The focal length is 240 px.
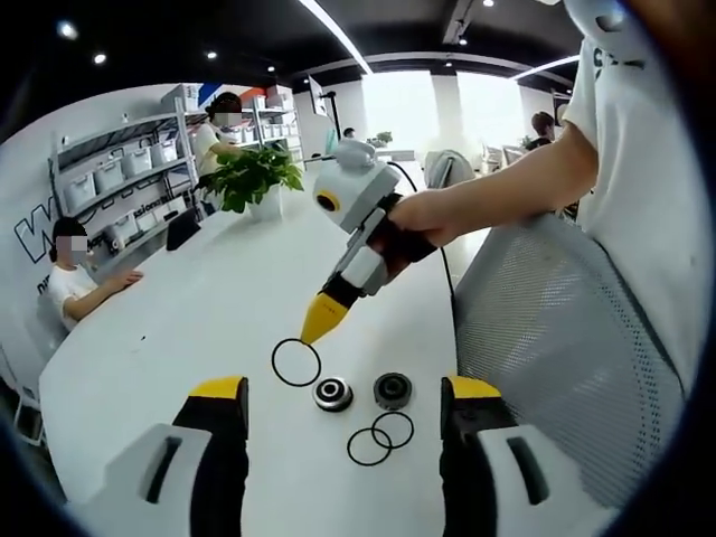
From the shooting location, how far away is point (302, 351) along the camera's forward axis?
12.28 inches

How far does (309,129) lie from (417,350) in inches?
240.81

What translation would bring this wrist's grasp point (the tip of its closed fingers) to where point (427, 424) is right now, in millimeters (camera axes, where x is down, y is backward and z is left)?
(102, -87, -74)

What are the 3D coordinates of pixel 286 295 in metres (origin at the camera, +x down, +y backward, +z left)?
(0.044, -0.429, 0.126)

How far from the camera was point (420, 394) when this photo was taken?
0.236 m

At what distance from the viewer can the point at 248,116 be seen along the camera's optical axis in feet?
9.912

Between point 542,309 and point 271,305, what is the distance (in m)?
0.412

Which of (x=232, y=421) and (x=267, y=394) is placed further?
(x=267, y=394)

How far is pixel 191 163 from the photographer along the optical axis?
74.75 inches

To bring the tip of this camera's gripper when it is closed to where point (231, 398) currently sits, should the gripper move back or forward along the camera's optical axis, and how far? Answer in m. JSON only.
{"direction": "back", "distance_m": 0.036}

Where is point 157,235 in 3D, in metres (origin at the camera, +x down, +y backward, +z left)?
(-0.394, -1.847, 2.098)

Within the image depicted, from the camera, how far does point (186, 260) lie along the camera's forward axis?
672 mm

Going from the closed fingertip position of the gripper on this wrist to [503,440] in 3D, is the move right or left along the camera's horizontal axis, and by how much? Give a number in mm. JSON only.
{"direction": "right", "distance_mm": 44}

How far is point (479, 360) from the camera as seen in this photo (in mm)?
248

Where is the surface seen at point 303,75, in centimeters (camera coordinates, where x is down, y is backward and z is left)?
(-450.7, -391.4, 115.1)

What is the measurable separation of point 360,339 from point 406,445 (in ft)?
0.532

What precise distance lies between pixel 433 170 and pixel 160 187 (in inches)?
118.84

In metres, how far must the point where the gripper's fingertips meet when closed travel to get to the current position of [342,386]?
0.142

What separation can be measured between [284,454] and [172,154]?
2.669 metres

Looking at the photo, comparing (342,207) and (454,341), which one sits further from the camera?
(454,341)

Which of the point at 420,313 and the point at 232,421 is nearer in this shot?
the point at 232,421

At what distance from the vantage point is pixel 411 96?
14.020ft

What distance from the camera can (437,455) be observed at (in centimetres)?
17.0

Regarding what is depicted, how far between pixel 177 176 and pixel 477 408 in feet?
10.986

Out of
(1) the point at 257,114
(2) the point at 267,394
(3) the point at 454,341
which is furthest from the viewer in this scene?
(1) the point at 257,114

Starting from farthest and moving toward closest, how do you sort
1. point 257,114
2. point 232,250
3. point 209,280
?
point 257,114 → point 232,250 → point 209,280

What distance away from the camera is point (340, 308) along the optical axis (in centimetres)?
18.9
